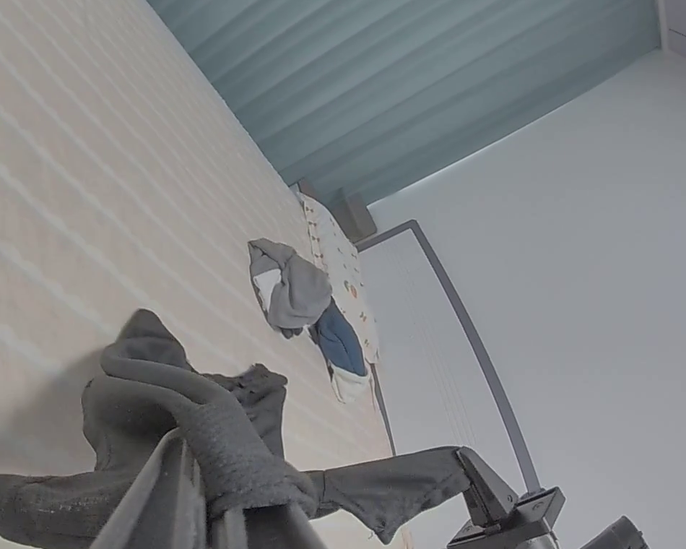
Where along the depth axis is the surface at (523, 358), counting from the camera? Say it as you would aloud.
one hundred thirty-nine centimetres
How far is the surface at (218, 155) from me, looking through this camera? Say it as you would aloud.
ninety-four centimetres
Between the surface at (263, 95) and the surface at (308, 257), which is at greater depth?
the surface at (263, 95)
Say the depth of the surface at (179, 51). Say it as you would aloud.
one hundred four centimetres
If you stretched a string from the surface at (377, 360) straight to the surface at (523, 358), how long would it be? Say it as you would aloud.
fifty-six centimetres
